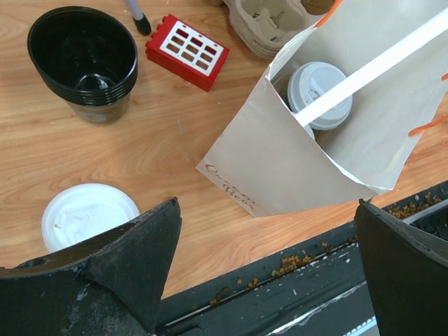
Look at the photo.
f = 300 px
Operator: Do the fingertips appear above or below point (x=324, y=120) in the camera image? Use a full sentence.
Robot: The fingertips appear below point (x=324, y=120) in the camera image.
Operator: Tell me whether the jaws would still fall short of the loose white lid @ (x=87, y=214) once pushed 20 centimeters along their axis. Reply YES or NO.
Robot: NO
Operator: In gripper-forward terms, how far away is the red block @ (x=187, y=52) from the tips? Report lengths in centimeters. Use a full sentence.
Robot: Depth-wise, along the approach, the red block @ (x=187, y=52) lies in front of the fingers by 30.8 centimeters.
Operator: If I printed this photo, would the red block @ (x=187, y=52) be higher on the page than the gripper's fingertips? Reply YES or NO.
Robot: YES.
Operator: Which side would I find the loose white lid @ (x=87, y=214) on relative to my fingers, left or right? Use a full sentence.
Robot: For alignment with the loose white lid @ (x=87, y=214), the direction of travel is left.
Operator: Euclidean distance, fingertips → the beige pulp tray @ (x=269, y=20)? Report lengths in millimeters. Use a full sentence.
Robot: Measured at the fingertips, my distance to the beige pulp tray @ (x=269, y=20) is 422 millimeters.
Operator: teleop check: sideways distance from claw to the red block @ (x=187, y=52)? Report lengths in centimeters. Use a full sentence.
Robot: In the left-right direction, the red block @ (x=187, y=52) is displaced from the claw by 11.4 centimeters left.
